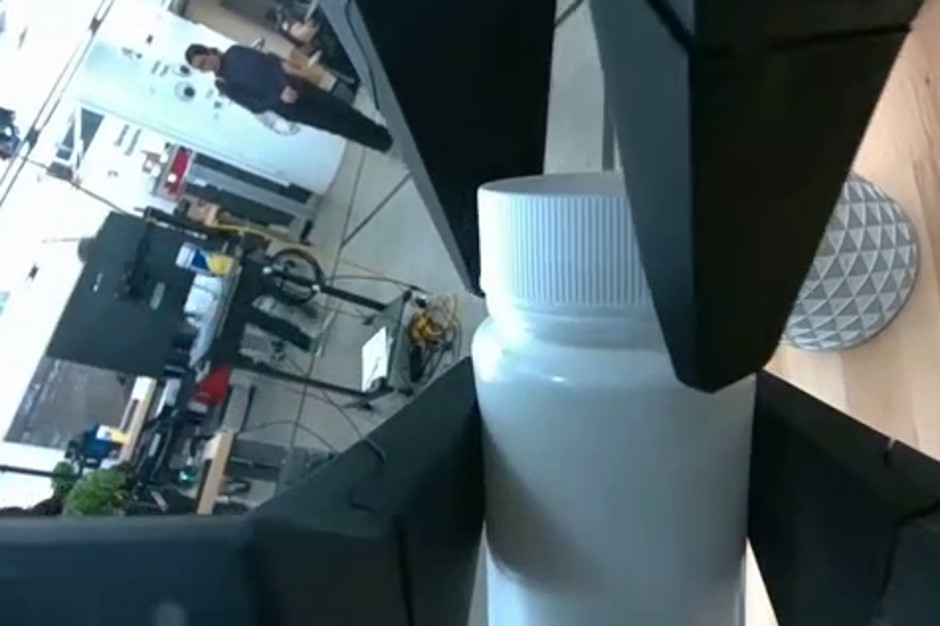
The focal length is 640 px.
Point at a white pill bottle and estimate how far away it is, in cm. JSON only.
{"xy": [592, 409], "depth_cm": 7.7}
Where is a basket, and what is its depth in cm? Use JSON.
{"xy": [857, 270], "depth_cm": 39.7}
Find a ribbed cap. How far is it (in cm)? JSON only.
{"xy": [551, 242], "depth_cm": 7.6}
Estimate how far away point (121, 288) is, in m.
2.52
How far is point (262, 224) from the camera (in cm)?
493.4
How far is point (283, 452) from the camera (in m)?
2.71
